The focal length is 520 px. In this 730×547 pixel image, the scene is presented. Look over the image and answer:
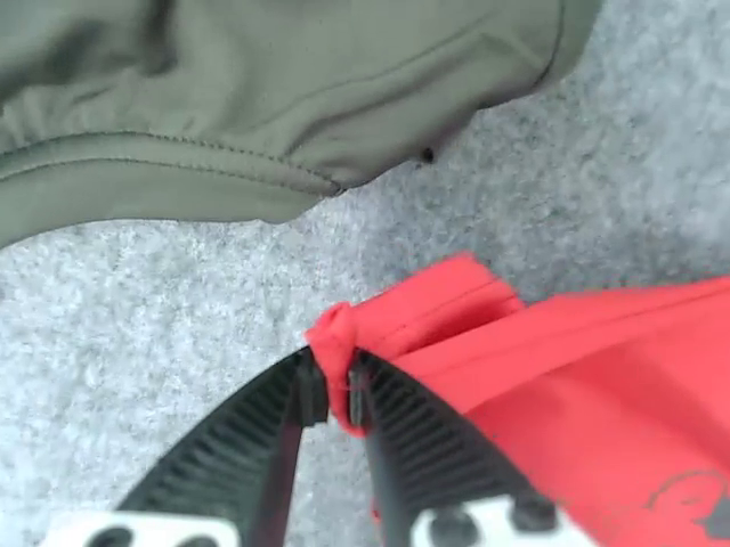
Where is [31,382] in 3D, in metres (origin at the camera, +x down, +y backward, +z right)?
(0.038, -0.176, -0.110)

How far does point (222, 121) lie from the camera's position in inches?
5.78

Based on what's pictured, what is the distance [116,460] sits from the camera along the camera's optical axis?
0.192 m

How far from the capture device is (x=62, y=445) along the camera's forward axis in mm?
188

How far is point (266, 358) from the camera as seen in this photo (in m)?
0.180

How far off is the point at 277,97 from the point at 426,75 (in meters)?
0.041

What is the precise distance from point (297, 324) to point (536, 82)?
10.5 centimetres

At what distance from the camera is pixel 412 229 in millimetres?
168

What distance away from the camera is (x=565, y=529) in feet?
0.240

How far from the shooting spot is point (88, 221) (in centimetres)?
15.4

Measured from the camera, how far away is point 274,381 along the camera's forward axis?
0.392 feet

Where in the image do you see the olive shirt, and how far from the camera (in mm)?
(252, 103), 145 mm

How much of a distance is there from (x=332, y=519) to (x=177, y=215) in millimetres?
131

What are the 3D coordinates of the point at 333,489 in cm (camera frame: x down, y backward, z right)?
(8.2, -19.7, -0.8)

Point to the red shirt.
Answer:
(536, 365)

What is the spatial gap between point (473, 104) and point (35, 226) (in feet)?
0.435
